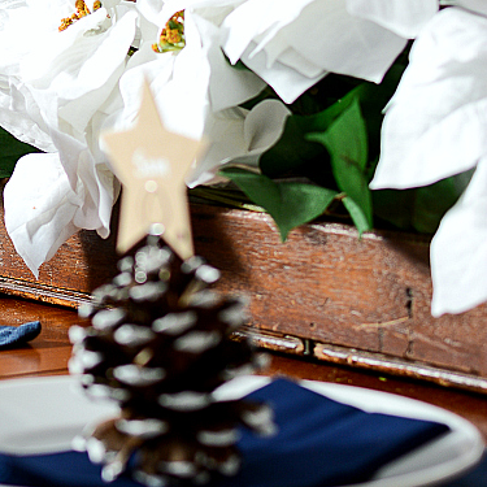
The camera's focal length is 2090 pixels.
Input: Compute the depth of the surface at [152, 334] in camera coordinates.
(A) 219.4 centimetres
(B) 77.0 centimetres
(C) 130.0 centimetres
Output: (B) 77.0 centimetres
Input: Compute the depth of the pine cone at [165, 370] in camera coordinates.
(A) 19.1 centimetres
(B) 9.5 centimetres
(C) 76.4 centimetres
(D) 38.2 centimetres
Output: (C) 76.4 centimetres
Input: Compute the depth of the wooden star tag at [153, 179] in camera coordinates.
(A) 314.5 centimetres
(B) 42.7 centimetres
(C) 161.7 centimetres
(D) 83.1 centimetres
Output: (D) 83.1 centimetres
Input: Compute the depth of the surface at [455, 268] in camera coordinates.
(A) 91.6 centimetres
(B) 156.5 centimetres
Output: (A) 91.6 centimetres
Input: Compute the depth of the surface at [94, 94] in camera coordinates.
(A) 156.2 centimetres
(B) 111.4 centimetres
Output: (B) 111.4 centimetres
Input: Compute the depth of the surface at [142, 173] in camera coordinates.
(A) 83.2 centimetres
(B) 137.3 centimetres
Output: (A) 83.2 centimetres
